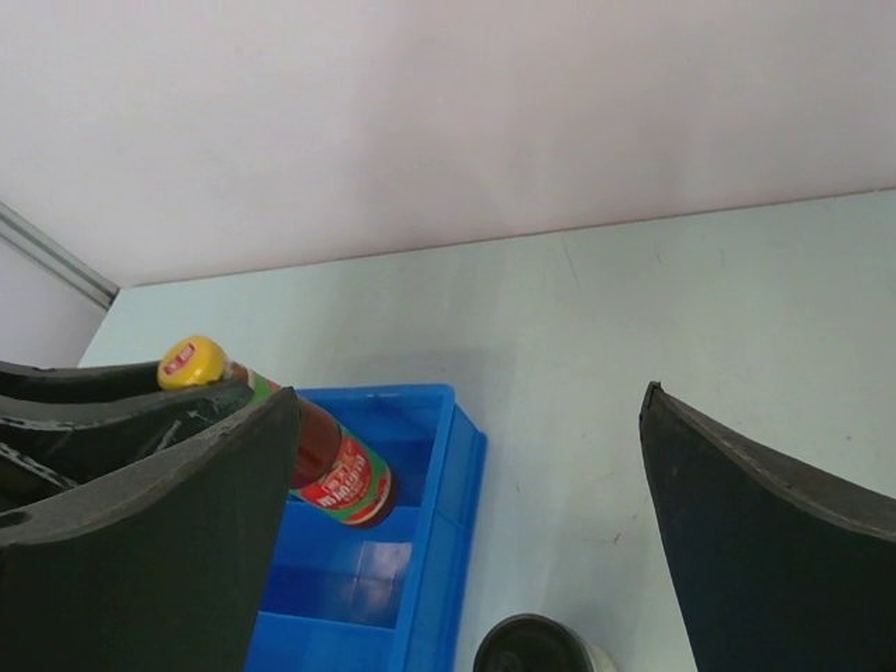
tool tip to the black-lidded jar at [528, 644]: 22 centimeters
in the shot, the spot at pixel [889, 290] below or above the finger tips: Above
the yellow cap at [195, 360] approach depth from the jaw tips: 10 centimeters
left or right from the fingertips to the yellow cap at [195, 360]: Left
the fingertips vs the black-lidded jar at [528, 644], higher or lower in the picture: Higher
